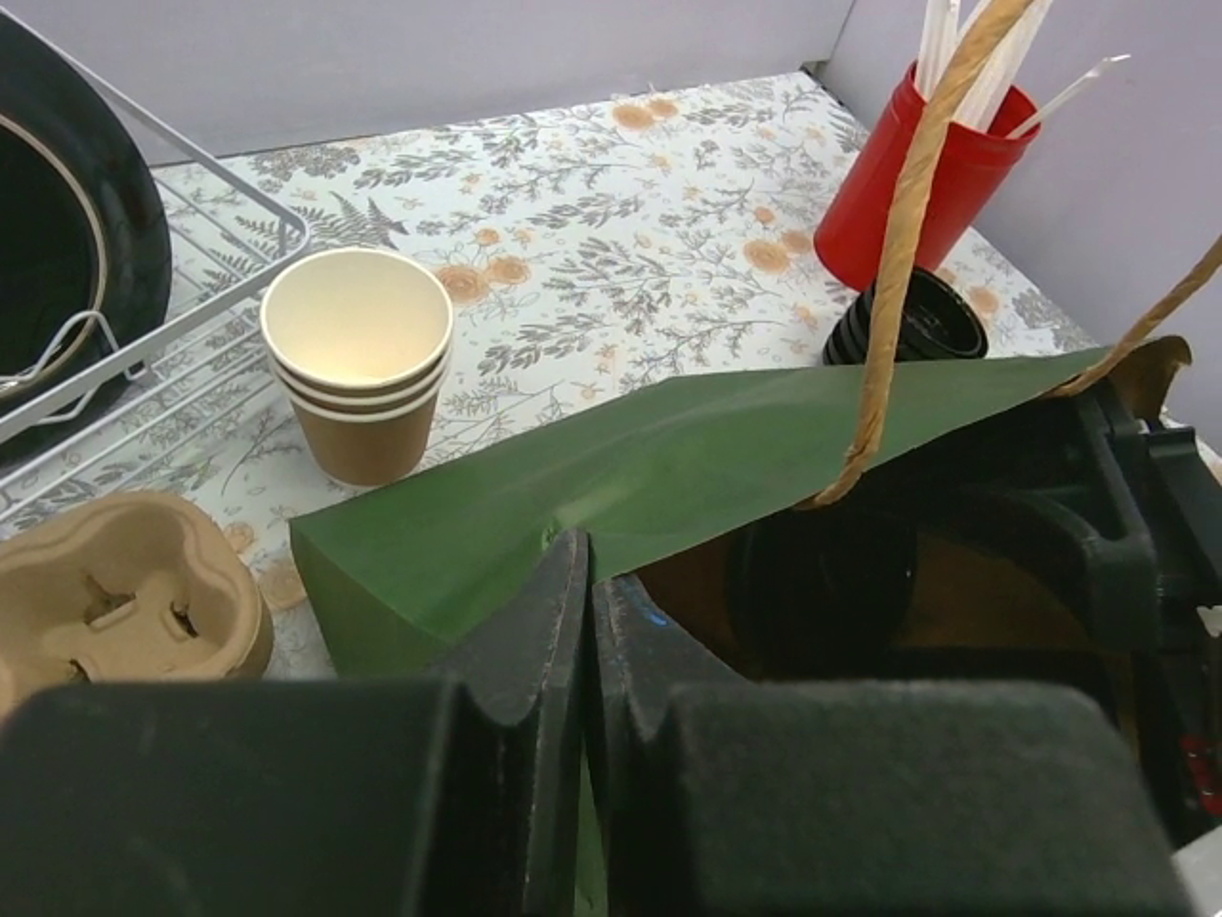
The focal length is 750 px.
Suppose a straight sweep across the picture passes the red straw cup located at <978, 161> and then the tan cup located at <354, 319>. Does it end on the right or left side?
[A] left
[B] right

[A]

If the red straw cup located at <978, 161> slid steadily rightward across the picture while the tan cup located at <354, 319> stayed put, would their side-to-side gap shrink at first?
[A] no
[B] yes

[A]

